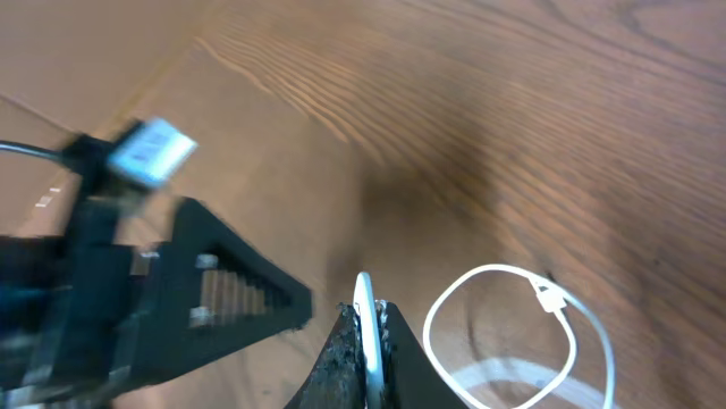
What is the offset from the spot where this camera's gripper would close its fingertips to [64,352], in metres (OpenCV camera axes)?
(-0.093, 0.013, 0.021)

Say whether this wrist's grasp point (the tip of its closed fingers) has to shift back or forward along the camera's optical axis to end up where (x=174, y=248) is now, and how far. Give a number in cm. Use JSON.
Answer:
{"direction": "forward", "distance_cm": 4.1}

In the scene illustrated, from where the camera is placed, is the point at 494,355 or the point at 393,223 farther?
the point at 393,223

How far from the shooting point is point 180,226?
0.458ft

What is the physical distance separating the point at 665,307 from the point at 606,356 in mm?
50

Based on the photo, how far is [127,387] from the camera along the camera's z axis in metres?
0.116

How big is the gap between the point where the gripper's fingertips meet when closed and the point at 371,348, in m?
0.018

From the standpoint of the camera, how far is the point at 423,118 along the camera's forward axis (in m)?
0.379

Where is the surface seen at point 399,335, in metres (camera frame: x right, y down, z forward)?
(0.008, 0.028, 0.077)

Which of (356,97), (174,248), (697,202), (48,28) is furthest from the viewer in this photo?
(48,28)

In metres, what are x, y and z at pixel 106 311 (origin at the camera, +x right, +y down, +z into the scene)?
(-0.089, 0.038, 0.128)

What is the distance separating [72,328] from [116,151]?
0.298 feet

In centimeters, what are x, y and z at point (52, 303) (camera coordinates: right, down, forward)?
(-11.4, 3.7, 13.5)

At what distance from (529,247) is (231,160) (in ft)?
1.197

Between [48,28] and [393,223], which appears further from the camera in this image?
[48,28]

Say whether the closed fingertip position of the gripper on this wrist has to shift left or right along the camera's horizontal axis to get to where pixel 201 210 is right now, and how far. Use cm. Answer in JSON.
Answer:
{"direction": "left", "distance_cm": 6.4}

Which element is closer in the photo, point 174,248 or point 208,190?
point 174,248

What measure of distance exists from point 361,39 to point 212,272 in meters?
0.403

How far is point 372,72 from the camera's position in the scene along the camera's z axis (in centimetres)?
43.7

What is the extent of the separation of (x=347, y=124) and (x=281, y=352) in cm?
24.8

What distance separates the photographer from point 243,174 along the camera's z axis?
0.457 metres

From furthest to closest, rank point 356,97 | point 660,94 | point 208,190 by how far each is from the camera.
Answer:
point 208,190, point 356,97, point 660,94

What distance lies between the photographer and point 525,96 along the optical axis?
342mm

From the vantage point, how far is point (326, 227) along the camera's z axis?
37.4 cm

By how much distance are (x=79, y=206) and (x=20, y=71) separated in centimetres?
59.2

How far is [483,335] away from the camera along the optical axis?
10.86 inches

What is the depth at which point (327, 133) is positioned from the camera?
1.399 feet
